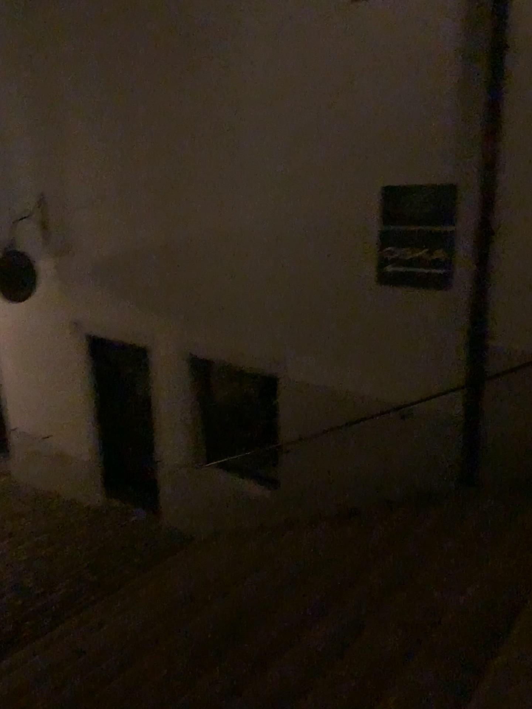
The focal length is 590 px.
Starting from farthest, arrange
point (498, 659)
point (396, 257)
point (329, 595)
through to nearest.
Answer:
point (396, 257) → point (329, 595) → point (498, 659)

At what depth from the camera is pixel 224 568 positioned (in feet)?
15.3

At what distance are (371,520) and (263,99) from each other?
11.1 ft

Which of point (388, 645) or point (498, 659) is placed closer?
point (498, 659)

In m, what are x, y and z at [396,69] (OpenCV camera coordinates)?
(0.88, -1.86, 3.92)

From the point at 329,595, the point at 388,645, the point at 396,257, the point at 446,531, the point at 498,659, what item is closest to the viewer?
the point at 498,659

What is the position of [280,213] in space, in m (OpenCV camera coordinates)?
(0.12, -1.09, 4.79)

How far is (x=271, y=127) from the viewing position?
465cm

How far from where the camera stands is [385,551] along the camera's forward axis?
12.0ft

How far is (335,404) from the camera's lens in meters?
4.94

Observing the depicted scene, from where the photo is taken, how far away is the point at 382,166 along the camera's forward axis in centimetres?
414

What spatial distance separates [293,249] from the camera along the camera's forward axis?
4.80m

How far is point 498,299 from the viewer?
12.5 feet

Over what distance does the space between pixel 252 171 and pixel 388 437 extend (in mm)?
2453

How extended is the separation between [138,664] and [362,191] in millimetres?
3465

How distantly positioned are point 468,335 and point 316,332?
1.32 m

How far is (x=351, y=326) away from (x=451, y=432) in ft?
3.58

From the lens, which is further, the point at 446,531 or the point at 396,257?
the point at 396,257

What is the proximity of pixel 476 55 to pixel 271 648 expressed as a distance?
3568 mm

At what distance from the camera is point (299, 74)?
438 cm

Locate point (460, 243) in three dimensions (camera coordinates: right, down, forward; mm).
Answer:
(1298, -685, 3898)

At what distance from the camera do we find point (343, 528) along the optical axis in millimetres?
4488
